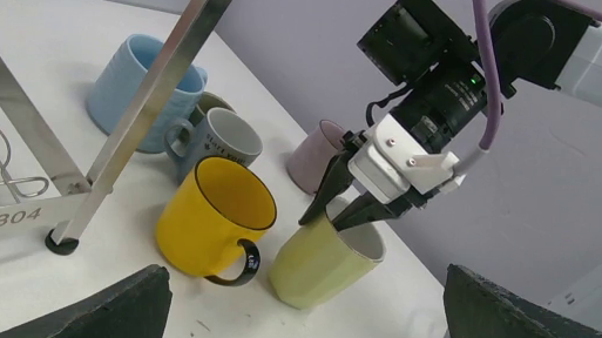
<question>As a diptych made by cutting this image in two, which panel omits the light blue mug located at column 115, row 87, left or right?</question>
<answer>Right.</answer>
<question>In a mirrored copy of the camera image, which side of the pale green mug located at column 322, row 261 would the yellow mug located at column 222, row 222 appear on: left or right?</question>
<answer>Right.</answer>
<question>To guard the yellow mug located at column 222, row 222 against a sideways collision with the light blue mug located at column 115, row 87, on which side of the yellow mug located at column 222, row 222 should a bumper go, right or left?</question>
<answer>Left.</answer>
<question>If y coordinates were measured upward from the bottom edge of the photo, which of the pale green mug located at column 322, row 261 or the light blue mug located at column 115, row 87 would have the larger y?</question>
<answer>The light blue mug.</answer>
